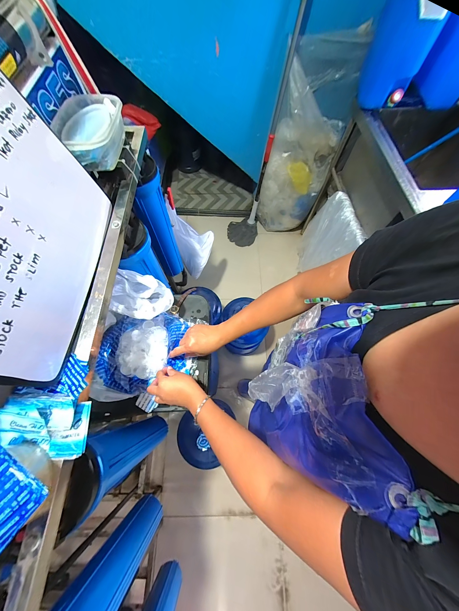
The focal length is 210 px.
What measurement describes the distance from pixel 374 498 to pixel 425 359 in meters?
0.124

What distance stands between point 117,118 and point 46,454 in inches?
24.67

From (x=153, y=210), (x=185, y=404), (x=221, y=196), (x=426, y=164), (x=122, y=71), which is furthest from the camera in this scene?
(x=221, y=196)

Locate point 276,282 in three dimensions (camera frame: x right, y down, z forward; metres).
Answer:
(0.358, -0.171, 1.596)

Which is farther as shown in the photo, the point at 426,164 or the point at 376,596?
the point at 426,164

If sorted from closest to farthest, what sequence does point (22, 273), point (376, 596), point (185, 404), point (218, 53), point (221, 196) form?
1. point (376, 596)
2. point (22, 273)
3. point (185, 404)
4. point (218, 53)
5. point (221, 196)

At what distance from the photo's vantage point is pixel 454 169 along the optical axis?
1.094 m

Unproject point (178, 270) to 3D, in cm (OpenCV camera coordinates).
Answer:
(-25.2, -17.1, 103.4)

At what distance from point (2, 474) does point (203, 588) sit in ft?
4.404

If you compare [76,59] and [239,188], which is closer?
[76,59]

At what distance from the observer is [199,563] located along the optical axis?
100.2 centimetres

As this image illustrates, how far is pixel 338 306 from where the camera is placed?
0.927 feet

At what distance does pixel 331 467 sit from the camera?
8.40 inches

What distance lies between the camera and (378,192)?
0.841 m

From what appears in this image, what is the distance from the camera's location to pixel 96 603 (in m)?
0.387

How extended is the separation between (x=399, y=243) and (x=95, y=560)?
2.687 feet

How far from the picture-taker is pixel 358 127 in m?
1.046

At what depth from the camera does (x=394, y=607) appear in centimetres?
15.2

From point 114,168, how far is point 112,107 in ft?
0.411

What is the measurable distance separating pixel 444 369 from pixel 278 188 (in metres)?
1.434

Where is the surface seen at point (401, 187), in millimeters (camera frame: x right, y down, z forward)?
(618, -426, 755)

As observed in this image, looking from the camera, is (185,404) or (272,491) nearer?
(272,491)

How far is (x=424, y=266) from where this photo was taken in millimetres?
204
